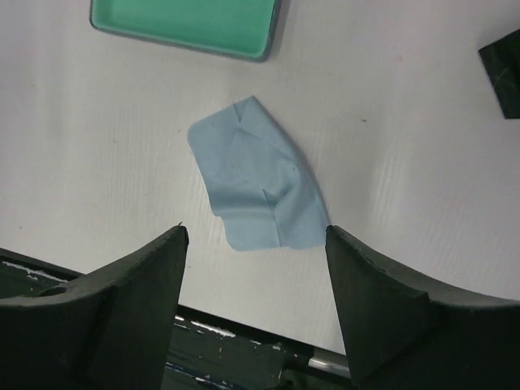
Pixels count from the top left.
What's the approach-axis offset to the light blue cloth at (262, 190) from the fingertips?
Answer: Around 96 millimeters
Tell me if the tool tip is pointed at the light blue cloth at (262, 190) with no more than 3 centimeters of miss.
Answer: No
